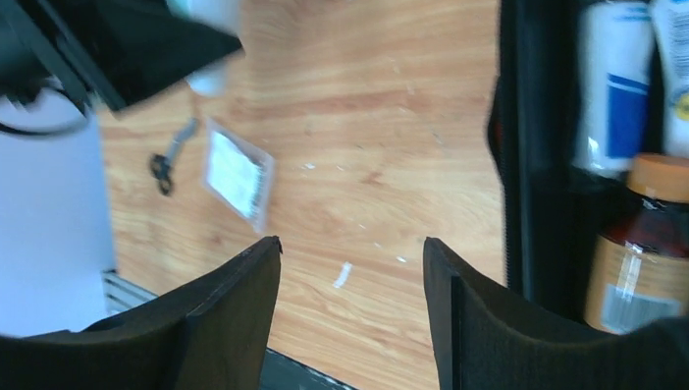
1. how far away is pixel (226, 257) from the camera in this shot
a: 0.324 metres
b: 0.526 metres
b
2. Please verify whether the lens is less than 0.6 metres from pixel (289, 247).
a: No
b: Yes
b
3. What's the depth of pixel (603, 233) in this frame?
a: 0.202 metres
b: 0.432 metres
a
